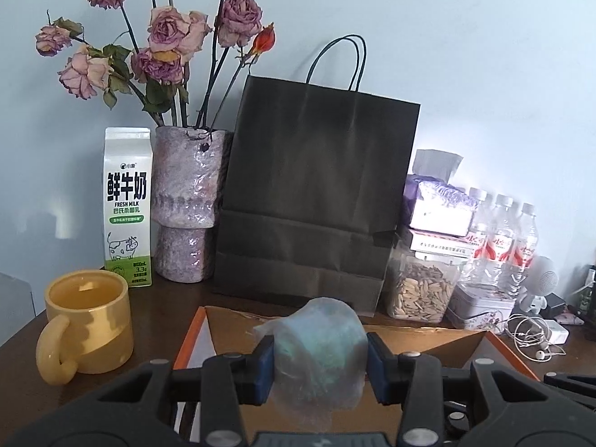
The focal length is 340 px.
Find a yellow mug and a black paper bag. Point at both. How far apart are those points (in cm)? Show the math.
Yellow mug: pixel (85, 336), depth ≈ 25.0 cm
Black paper bag: pixel (318, 169), depth ≈ 46.5 cm
Offset in the image plane ≈ 29.1 cm
Depth offset = 46.5 − 25.0 = 21.5 cm
Straight-line distance = √(offset in the image plane² + depth offset²) = √(29.1² + 21.5²) = 36.2 cm
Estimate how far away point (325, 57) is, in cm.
49.2
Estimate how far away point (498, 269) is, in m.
0.580
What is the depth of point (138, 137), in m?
0.405
